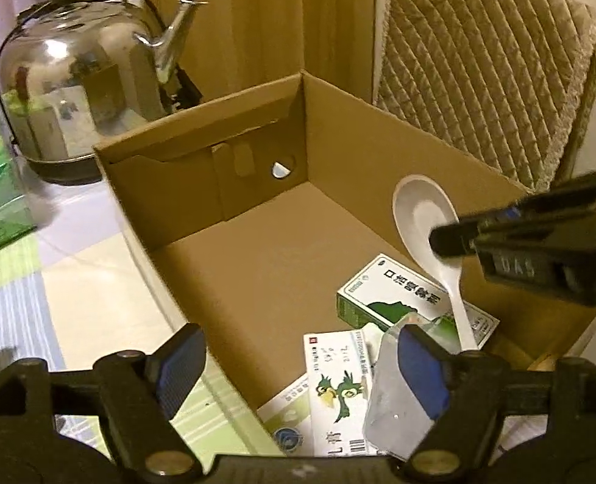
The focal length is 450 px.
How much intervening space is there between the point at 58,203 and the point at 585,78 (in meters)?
0.708

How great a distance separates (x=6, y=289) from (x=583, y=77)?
2.460 feet

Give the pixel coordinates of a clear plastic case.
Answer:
(388, 413)

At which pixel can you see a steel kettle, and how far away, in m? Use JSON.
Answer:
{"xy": [80, 90], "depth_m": 0.464}

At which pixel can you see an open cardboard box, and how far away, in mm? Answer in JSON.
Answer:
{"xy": [202, 175], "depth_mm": 398}

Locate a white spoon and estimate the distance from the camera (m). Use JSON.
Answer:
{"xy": [425, 225], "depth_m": 0.236}

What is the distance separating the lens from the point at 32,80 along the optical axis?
43.4 centimetres

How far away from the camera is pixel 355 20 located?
2.746 feet

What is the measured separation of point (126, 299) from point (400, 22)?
667 millimetres

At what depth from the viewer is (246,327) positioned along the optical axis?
0.348m

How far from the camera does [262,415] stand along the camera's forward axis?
263 mm

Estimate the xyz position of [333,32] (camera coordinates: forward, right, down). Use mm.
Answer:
(819, 67, -406)

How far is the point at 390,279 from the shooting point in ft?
1.098

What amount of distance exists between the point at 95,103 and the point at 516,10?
1.978ft

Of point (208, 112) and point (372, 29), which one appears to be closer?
point (208, 112)

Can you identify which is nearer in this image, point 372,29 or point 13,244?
point 13,244

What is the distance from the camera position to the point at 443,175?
311mm

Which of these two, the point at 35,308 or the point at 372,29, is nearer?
the point at 35,308

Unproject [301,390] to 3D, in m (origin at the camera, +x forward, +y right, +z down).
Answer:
(0.269, 0.002, 0.091)

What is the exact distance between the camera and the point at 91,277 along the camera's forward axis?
1.295 ft

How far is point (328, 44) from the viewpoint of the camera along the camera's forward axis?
829 millimetres
